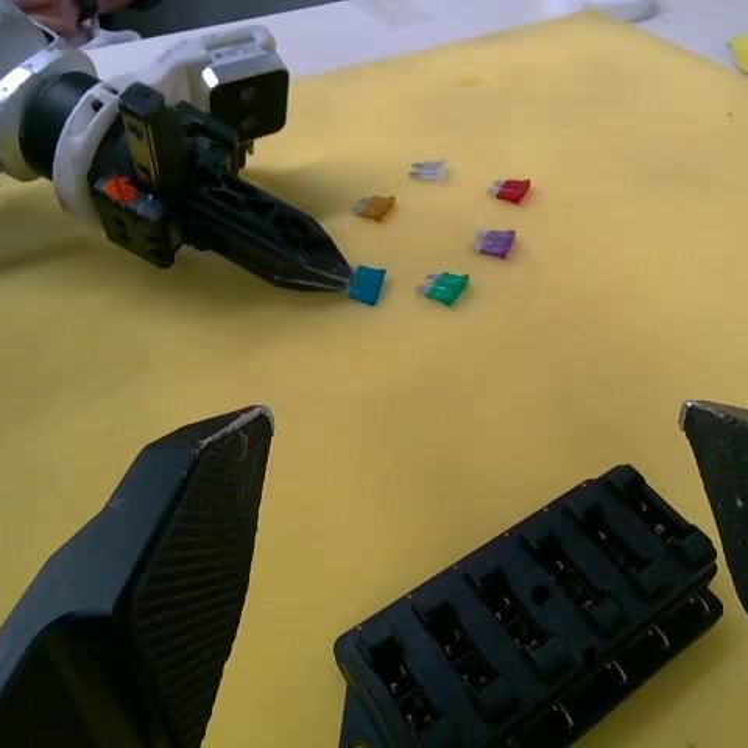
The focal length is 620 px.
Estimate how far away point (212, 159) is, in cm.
26.0
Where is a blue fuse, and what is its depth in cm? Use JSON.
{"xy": [366, 281], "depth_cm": 26.9}
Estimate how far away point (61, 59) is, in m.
0.265
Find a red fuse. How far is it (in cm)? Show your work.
Pixel: (511, 190)
Edge pixels: (488, 191), (529, 191)
Span in pixels = 529 - 488 = 41 px
Actual span: about 2.2 cm
Depth = focal length * actual span / span in pixels = 620 * 2.2 / 41 = 33.3 cm
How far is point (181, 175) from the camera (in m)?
0.250
